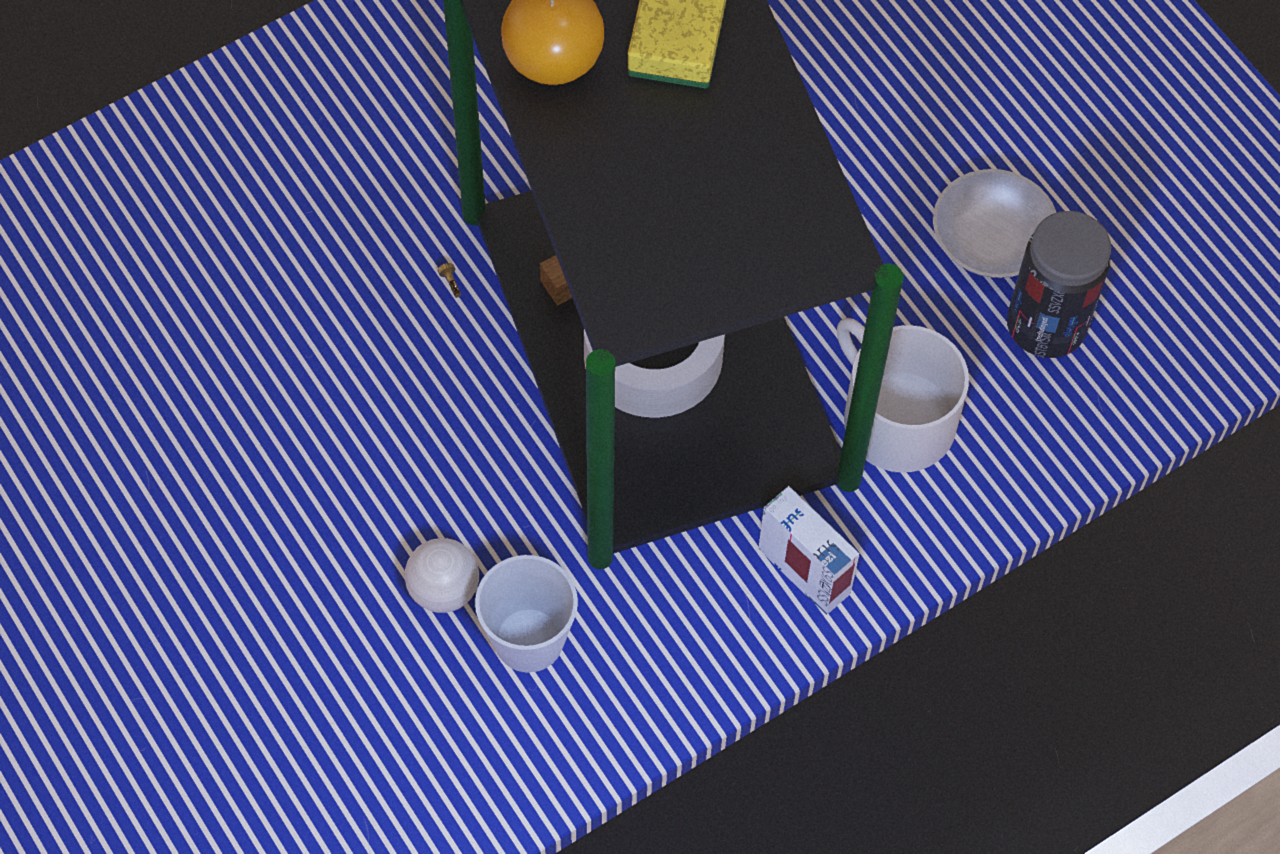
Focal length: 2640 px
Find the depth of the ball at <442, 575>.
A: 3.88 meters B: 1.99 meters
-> B: 1.99 meters
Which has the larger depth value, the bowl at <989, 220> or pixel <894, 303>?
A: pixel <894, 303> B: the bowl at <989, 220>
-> B: the bowl at <989, 220>
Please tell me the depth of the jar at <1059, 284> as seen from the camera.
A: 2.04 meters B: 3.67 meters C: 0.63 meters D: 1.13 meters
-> A: 2.04 meters
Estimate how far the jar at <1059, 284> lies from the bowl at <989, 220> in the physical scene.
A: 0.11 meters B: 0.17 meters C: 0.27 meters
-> B: 0.17 meters
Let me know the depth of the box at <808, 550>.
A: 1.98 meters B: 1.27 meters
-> A: 1.98 meters
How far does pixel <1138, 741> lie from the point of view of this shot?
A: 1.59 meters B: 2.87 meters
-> B: 2.87 meters
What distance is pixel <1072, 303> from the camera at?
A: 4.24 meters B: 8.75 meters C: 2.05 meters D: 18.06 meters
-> C: 2.05 meters
